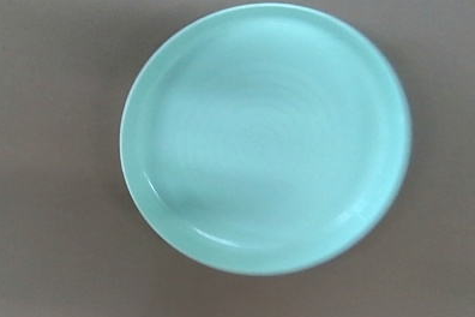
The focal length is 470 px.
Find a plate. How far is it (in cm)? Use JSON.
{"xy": [265, 129], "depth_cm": 31.1}
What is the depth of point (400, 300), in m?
0.362
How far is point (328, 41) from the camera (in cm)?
27.8
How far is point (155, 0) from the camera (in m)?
0.285
